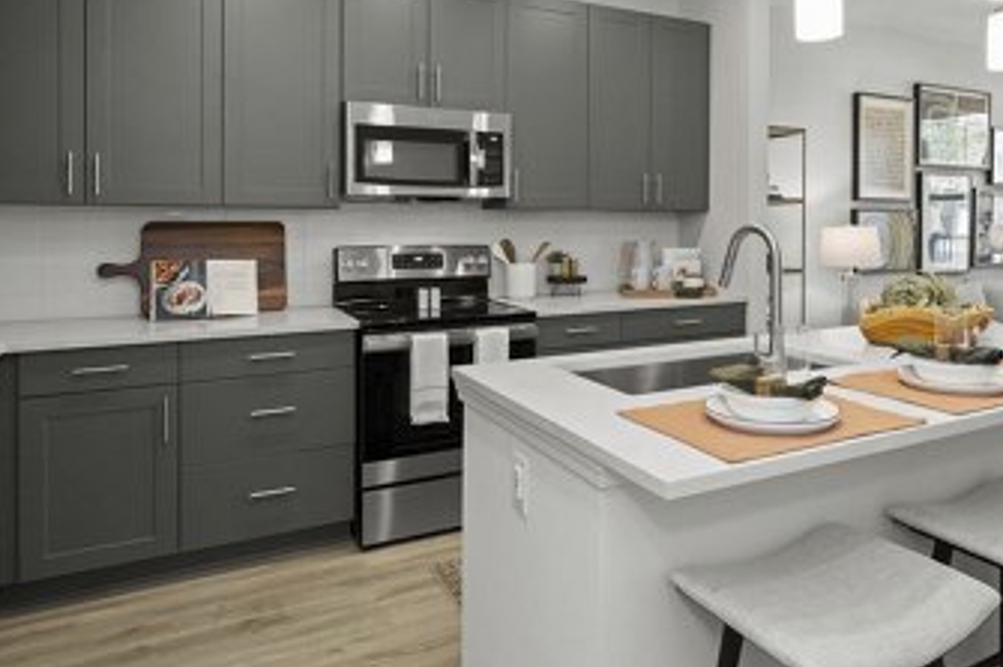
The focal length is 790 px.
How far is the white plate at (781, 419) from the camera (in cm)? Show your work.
Edge pixels: (705, 413), (840, 419)
Actual span ≈ 25.4 cm
Span in the image = sqrt((840 - 705)^2 + (419 - 413)^2) = 135 px
Distance = focal length * actual span / span in the image = 790 * 25.4 / 135 = 148.6 cm
